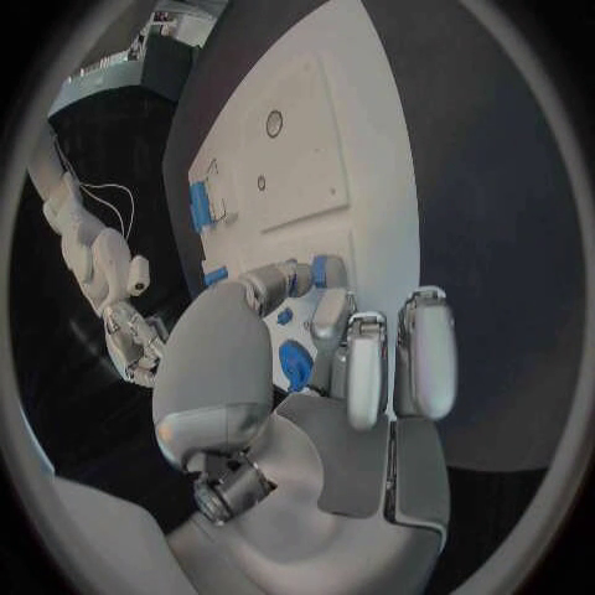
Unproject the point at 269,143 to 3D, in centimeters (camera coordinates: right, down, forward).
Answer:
(-2.8, -12.3, 13.9)

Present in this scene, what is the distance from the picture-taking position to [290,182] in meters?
0.139

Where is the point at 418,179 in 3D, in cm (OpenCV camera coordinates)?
(7.9, -6.2, 8.2)

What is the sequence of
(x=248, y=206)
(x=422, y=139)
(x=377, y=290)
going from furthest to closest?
(x=248, y=206) → (x=377, y=290) → (x=422, y=139)

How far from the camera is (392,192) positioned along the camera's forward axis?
0.314ft

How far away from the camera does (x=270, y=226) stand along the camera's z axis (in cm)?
17.0

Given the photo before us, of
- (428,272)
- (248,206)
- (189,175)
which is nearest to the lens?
(428,272)

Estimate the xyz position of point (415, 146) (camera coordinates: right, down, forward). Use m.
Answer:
(0.077, -0.079, 0.075)

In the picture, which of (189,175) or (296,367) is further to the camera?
(189,175)

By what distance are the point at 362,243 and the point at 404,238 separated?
0.033 meters

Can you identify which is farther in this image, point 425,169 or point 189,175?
point 189,175

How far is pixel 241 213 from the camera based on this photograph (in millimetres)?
202

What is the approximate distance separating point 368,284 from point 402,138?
0.093m

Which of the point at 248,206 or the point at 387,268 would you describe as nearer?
the point at 387,268

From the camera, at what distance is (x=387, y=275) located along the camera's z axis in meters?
0.117

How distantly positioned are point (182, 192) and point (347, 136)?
1.420ft

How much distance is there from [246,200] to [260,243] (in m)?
0.048

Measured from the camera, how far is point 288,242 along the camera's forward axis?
16.6 cm

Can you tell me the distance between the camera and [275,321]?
22.7 cm

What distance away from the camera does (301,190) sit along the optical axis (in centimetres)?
13.5

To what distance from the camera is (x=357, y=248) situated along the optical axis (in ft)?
0.412

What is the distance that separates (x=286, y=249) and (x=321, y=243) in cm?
4.2

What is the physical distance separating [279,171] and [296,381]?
201 millimetres
